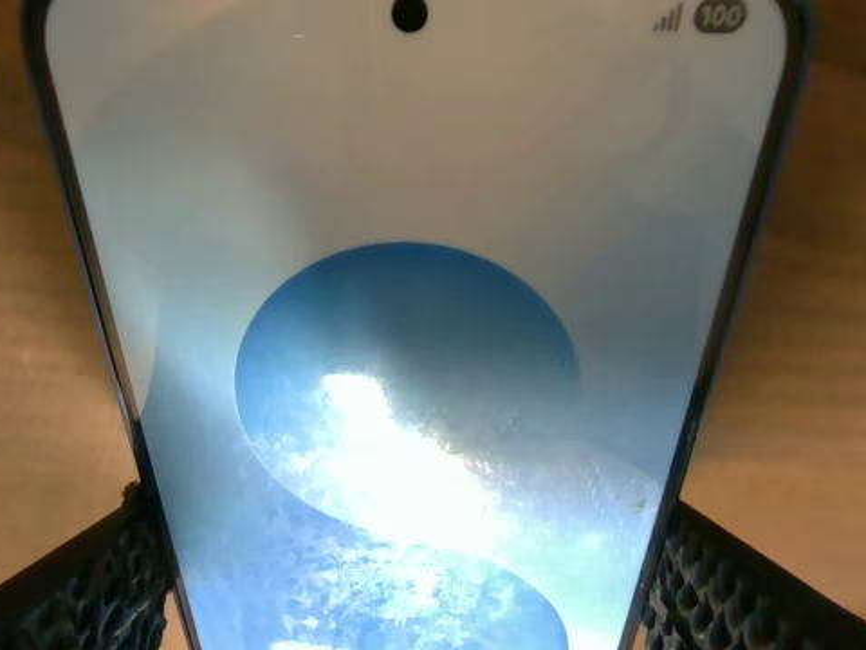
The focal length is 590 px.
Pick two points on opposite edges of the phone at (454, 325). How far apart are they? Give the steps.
Physical size ≈ 7.6 cm
Opposite edges: (100, 325), (726, 325)
Size in the image = 726 − 100 = 626 px
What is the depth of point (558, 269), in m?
0.066
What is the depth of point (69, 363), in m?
0.087
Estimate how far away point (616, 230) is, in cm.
6.4
